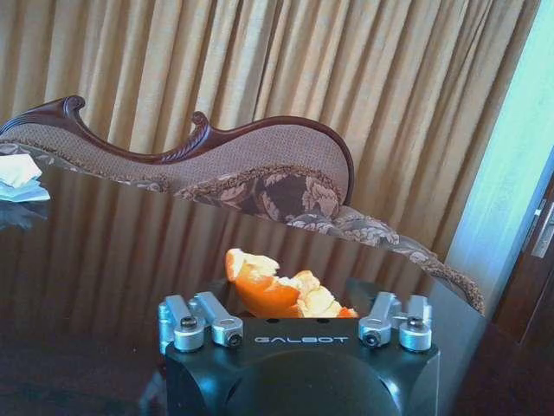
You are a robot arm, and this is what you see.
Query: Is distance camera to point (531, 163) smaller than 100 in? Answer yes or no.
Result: Yes.
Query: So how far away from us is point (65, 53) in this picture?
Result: It's roughly 1949 mm from the lens.
